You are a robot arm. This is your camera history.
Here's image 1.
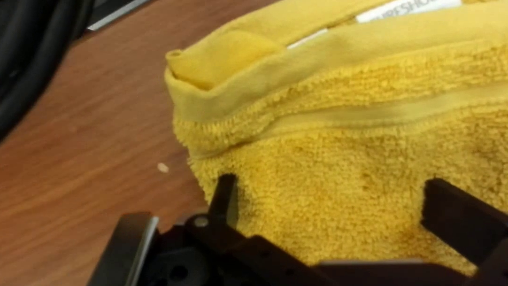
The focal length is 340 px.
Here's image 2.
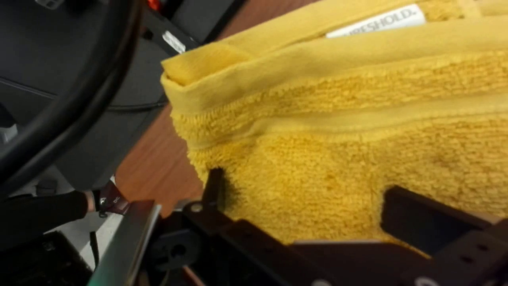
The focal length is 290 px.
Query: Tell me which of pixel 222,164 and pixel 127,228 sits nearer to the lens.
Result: Pixel 127,228
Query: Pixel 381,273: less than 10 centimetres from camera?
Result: Yes
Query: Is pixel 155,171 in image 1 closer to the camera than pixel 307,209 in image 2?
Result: No
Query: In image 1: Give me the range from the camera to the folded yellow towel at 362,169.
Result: Around 15.3 centimetres
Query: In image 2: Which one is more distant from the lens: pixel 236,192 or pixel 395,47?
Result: Pixel 236,192
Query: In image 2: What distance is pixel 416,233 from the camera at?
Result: Around 13.0 centimetres
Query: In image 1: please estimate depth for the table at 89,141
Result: Around 18.1 centimetres
